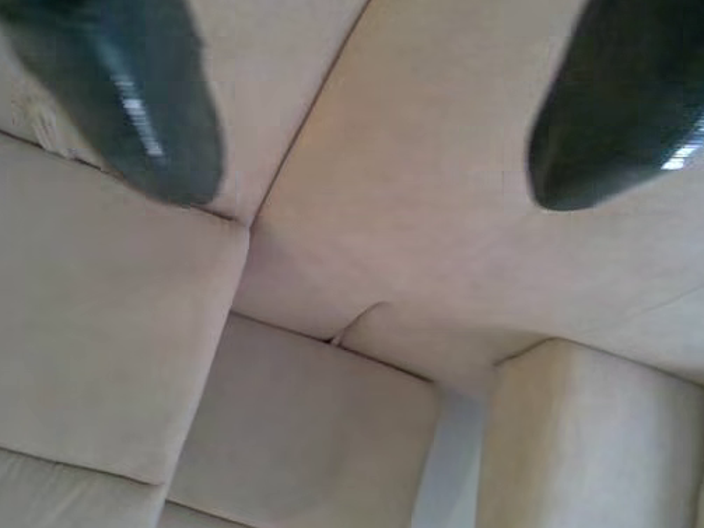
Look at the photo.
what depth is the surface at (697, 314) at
~0.834 meters
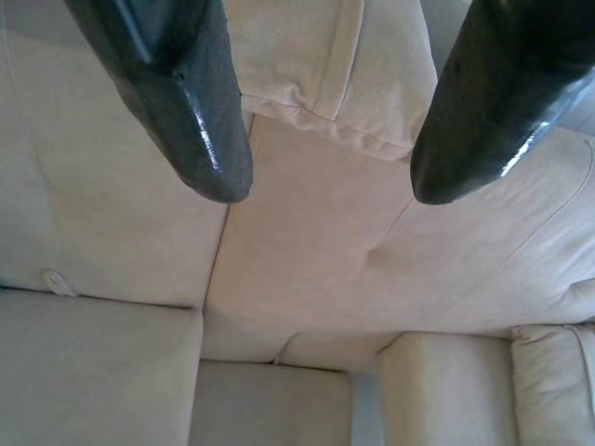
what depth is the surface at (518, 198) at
~0.671 meters
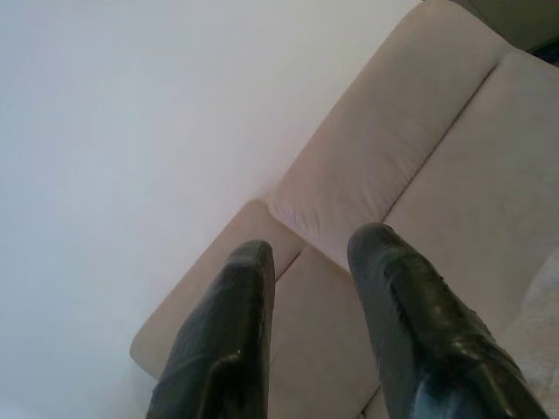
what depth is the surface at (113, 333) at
~0.879 meters
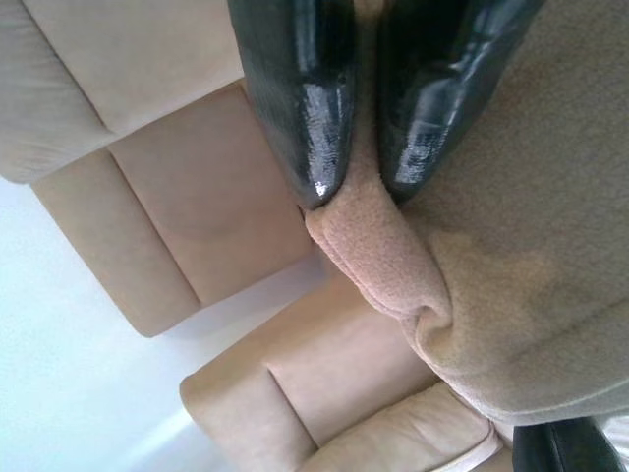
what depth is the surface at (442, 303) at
~0.096 meters
